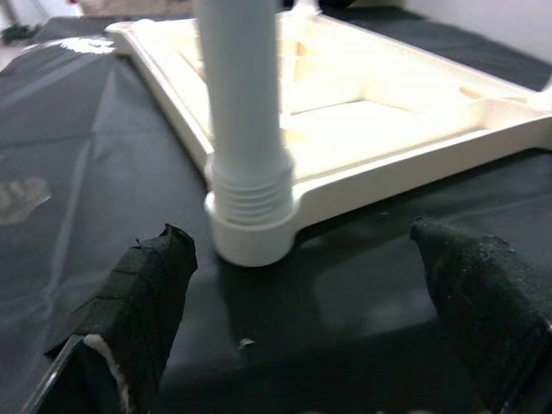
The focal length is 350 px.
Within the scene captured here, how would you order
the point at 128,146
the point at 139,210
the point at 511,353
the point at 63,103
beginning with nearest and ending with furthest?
the point at 511,353 → the point at 139,210 → the point at 128,146 → the point at 63,103

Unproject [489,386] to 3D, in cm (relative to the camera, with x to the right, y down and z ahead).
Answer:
(4.2, 3.6, 7.0)

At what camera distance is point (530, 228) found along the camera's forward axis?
0.752 feet

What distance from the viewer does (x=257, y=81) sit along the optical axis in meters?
0.13

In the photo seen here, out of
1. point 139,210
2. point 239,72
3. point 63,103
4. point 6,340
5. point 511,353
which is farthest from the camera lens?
point 63,103

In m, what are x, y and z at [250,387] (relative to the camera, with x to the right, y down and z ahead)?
(-0.014, 0.086, 0.168)

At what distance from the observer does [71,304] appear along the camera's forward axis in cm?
18.4

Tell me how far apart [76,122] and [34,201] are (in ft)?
0.40

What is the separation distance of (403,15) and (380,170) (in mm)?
693

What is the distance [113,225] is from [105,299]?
18.1cm

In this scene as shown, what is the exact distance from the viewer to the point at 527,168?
10.97 inches

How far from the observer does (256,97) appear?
0.450 ft

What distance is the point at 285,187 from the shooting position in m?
0.18

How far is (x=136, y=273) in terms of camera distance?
7.2cm

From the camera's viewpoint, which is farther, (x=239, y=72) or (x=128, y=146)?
(x=128, y=146)

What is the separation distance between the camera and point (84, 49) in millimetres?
495

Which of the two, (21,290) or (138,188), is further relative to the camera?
(138,188)

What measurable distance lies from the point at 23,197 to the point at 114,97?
0.17 meters

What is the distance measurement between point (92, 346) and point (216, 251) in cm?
15.2

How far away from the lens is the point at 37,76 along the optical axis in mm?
418

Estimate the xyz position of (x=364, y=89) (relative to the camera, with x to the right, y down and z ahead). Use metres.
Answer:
(0.091, -0.127, 0.375)

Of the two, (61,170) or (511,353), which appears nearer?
(511,353)

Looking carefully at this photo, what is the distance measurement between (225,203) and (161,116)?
214mm
